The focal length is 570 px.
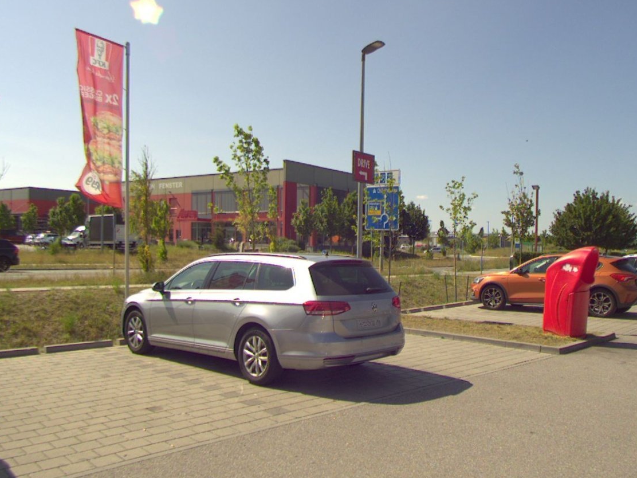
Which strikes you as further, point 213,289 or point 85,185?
point 85,185

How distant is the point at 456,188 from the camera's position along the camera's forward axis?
80.9ft

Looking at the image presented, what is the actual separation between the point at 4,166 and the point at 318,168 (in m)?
67.3

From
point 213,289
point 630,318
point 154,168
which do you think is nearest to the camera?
point 213,289

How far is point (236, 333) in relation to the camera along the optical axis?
22.0 ft

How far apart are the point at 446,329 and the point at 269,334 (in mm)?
5060

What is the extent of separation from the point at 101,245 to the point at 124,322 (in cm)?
4441

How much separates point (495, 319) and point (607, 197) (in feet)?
127

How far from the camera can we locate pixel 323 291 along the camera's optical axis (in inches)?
237

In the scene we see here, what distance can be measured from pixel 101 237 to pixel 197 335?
46.2 metres

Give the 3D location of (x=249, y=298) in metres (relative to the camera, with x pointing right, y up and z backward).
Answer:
(-0.79, -0.65, -6.52)

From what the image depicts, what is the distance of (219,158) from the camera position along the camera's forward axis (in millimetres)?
15683

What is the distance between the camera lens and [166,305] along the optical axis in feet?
25.4

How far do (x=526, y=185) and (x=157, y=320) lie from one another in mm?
27381

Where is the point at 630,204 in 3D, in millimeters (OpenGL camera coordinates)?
(29847, 3178, -53797)

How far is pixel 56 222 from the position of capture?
46.7 m

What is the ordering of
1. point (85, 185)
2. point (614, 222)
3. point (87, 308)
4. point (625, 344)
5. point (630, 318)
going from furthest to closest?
1. point (614, 222)
2. point (87, 308)
3. point (85, 185)
4. point (630, 318)
5. point (625, 344)

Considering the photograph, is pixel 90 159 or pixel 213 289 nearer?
pixel 213 289

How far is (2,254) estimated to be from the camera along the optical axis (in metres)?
28.7

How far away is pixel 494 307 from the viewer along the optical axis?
1502 cm

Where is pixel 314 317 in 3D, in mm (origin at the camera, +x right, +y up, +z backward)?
(-37, -793, -5931)

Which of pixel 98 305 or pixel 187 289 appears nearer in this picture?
pixel 187 289

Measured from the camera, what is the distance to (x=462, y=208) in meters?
24.9
